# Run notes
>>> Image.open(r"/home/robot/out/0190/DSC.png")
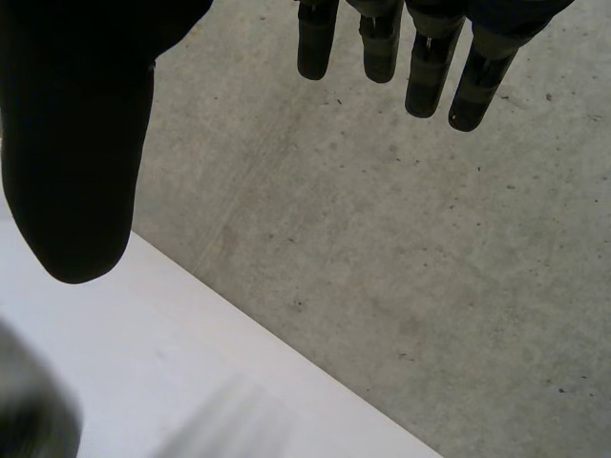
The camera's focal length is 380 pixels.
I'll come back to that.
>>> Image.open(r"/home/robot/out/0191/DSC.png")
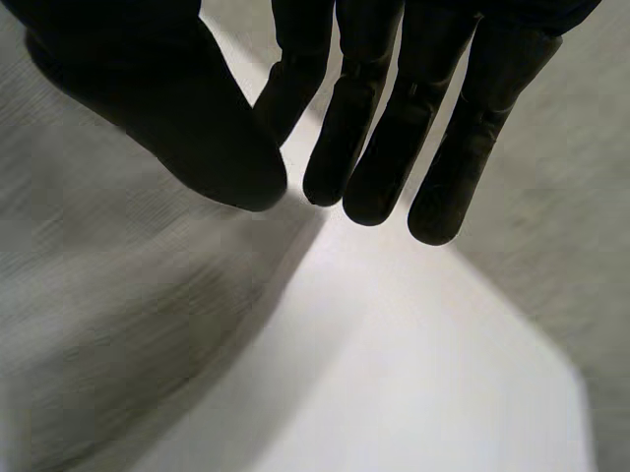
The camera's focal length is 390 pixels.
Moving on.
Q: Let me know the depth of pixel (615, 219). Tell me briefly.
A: Approximately 54.6 centimetres.
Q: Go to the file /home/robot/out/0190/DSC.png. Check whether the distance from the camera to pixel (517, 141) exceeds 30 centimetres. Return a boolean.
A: true
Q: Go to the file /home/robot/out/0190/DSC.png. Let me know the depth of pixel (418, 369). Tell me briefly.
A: 65.1 centimetres or so.
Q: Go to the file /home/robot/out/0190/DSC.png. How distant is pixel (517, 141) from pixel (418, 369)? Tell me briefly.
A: Best guess: 41.8 centimetres.
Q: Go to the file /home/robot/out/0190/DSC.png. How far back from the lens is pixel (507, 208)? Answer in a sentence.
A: It's roughly 61.5 centimetres from the lens.
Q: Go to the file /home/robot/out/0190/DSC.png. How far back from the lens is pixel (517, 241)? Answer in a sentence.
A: That's 61.2 centimetres.
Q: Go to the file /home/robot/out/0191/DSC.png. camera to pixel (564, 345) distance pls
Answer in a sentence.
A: I'd estimate 62.0 centimetres.
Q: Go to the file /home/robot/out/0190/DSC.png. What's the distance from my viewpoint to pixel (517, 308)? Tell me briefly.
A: Close to 61.5 centimetres.
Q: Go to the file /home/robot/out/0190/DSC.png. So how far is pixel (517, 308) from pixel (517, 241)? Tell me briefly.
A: About 11.0 centimetres apart.
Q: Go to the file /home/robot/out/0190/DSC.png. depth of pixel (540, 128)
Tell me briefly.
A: Roughly 60.0 centimetres.
